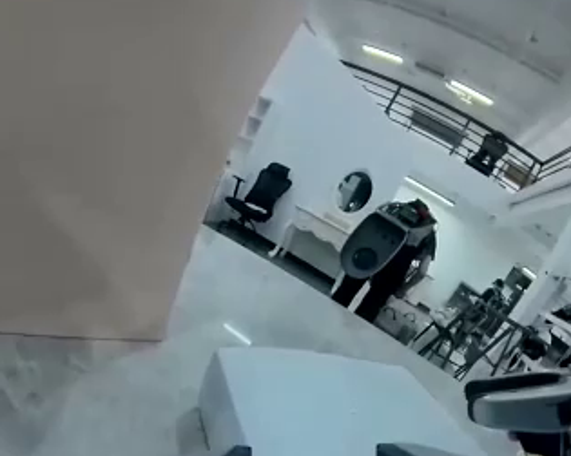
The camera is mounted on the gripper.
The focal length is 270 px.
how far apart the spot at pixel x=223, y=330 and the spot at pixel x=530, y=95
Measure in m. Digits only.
8.08
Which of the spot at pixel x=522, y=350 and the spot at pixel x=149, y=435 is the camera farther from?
spot at pixel x=522, y=350
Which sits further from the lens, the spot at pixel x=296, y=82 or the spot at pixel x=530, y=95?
spot at pixel x=530, y=95
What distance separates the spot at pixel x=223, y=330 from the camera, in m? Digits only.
0.30
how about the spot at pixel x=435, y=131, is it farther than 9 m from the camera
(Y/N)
N
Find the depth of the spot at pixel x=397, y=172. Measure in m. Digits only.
3.48
